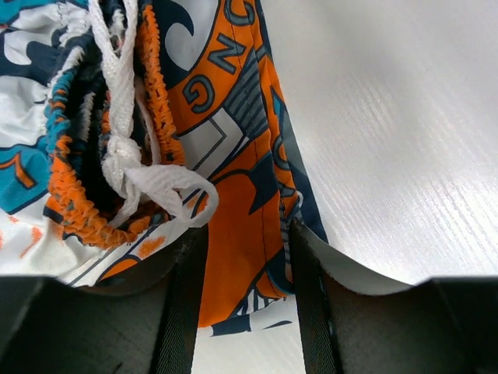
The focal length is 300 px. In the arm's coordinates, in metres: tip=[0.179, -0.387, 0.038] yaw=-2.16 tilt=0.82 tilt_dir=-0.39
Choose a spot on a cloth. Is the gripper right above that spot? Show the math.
Cloth: at (216, 109)
Where the gripper would land: (255, 220)
Gap right in the picture: about -0.021 m
Gap up in the picture: about 0.059 m
Picture right, in the arm's axes = (cos(yaw), sin(yaw)) = (cos(-2.16), sin(-2.16)) = (-0.556, -0.831)
Picture up, in the arm's axes = (-sin(yaw), cos(yaw)) = (0.831, -0.556)
Move = gap right * picture right + gap up * picture up = -0.021 * (-0.556, -0.831) + 0.059 * (0.831, -0.556) = (0.061, -0.015) m
Target = tip + move = (0.179, -0.387) + (0.061, -0.015) = (0.240, -0.402) m
Length of the move = sqrt(0.061^2 + (-0.015)^2) = 0.063 m
Lined up (within 0.02 m)? 0.063 >= 0.02, so no
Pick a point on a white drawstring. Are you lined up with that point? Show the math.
White drawstring: at (130, 178)
Where the gripper would land: (255, 220)
Gap right in the picture: about -0.038 m
Gap up in the picture: about 0.025 m
Picture right, in the arm's axes = (cos(yaw), sin(yaw)) = (cos(-2.16), sin(-2.16)) = (-0.556, -0.831)
Picture up, in the arm's axes = (-sin(yaw), cos(yaw)) = (0.831, -0.556)
Move = gap right * picture right + gap up * picture up = -0.038 * (-0.556, -0.831) + 0.025 * (0.831, -0.556) = (0.042, 0.018) m
Target = tip + move = (0.179, -0.387) + (0.042, 0.018) = (0.221, -0.369) m
Length of the move = sqrt(0.042^2 + 0.018^2) = 0.046 m
Lined up (within 0.02 m)? 0.046 >= 0.02, so no
